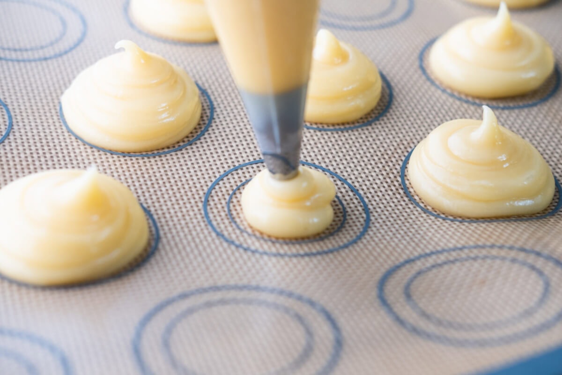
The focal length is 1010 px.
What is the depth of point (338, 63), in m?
0.33
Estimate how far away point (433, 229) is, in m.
0.29
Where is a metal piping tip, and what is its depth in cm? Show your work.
Location: (278, 129)
Edges: (272, 93), (286, 179)
Size in the image = sqrt((286 - 272)^2 + (179 - 93)^2) = 87 px
Physical size: about 2.3 cm
Distance = focal length * physical size / size in the image = 1010 * 2.3 / 87 = 26.7 cm
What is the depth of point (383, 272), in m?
0.28
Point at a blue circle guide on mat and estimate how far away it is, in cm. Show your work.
Location: (287, 241)
Edges: (203, 211), (368, 224)
Size in the image = sqrt((368 - 203)^2 + (224 - 211)^2) = 166 px
Physical size: about 4.8 cm
Distance = focal length * physical size / size in the image = 1010 * 4.8 / 166 = 29.2 cm
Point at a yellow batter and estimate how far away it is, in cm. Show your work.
Location: (480, 171)
Edges: (410, 158), (554, 184)
Size in the image = sqrt((554 - 410)^2 + (184 - 158)^2) = 146 px
Physical size: about 4.3 cm
Distance = focal length * physical size / size in the image = 1010 * 4.3 / 146 = 29.7 cm
